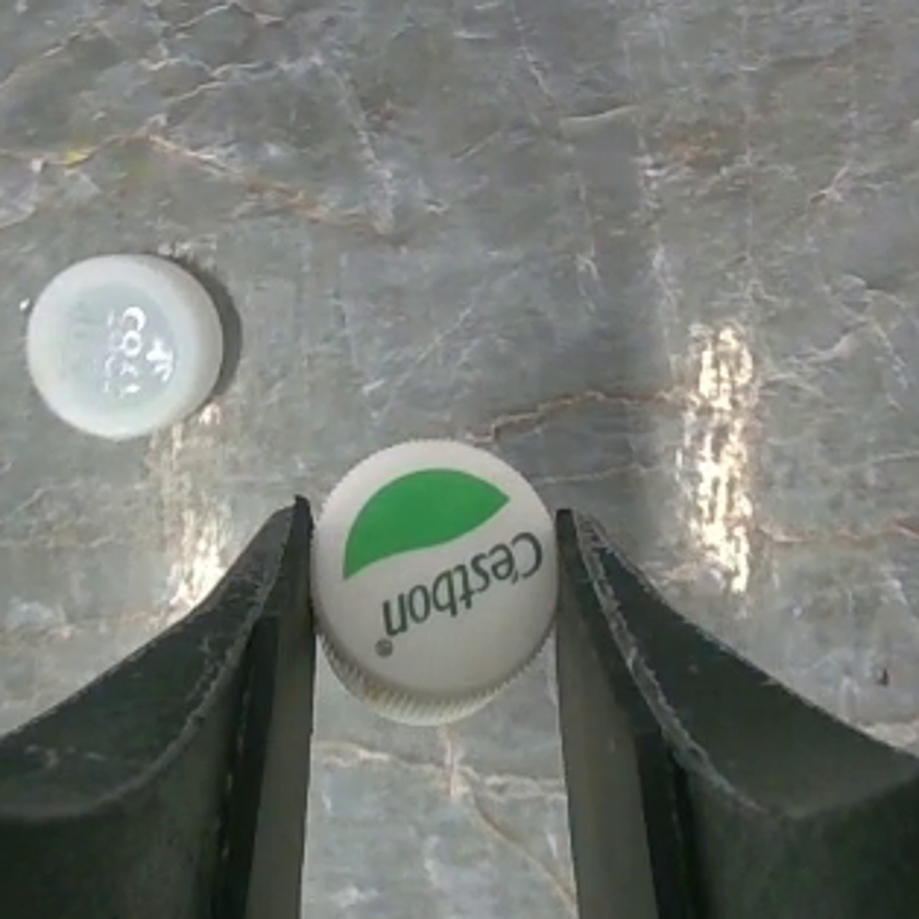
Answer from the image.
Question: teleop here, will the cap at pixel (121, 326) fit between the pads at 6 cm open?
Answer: Yes.

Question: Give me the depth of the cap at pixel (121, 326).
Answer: Approx. 197 mm.

